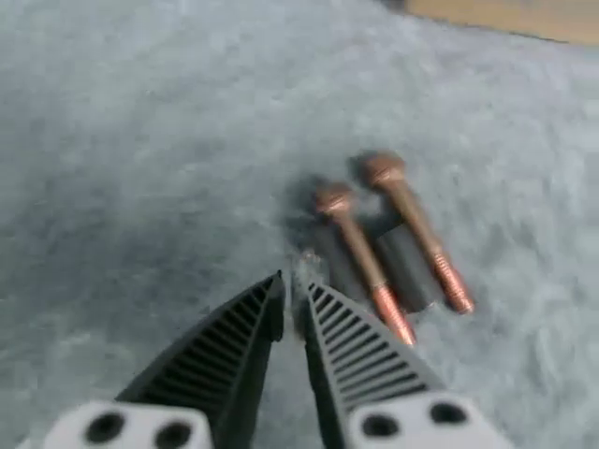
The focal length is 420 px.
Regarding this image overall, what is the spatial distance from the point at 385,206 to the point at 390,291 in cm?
3.8

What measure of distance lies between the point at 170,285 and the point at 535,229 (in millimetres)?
160

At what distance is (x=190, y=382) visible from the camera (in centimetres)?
9.1

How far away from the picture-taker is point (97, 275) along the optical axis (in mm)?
174

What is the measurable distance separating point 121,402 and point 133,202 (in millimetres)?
115

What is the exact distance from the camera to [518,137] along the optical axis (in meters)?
0.20

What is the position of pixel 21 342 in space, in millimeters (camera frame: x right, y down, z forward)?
(-109, 47, 167)

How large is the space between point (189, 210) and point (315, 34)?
0.337 ft

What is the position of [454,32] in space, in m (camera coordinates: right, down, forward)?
(0.074, -0.092, 0.203)

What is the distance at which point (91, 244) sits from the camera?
0.18m

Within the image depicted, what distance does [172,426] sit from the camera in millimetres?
75

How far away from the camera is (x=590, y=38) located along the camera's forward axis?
7.56 inches

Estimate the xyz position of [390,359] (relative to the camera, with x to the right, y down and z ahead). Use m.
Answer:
(0.020, 0.030, 0.093)

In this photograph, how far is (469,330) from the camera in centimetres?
17.8

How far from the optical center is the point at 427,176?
0.19 meters

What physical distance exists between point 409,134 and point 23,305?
17.8 centimetres

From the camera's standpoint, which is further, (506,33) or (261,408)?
(506,33)

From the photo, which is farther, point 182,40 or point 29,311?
point 182,40

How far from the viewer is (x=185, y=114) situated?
0.624 feet

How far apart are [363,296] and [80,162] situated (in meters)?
0.13

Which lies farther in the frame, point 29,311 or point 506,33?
point 506,33
